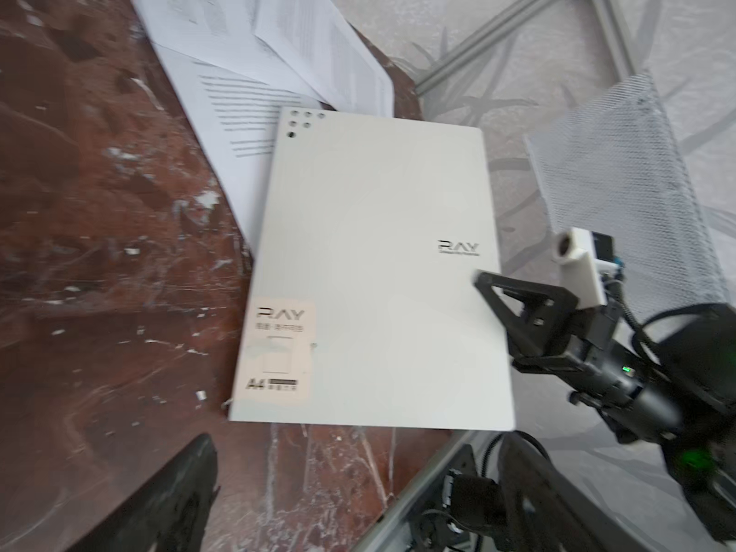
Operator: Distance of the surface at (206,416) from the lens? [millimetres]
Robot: 232 millimetres
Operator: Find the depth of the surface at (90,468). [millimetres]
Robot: 177 millimetres
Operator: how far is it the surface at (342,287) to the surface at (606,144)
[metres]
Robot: 0.597 metres
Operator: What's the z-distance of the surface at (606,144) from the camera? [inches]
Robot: 23.0 inches
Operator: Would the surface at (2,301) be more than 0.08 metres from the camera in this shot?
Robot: Yes
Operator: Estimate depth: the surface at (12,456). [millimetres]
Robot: 156 millimetres
